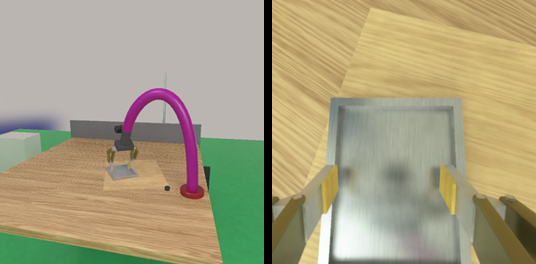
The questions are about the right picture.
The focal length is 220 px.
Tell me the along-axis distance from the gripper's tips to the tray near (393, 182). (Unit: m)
About 0.016 m

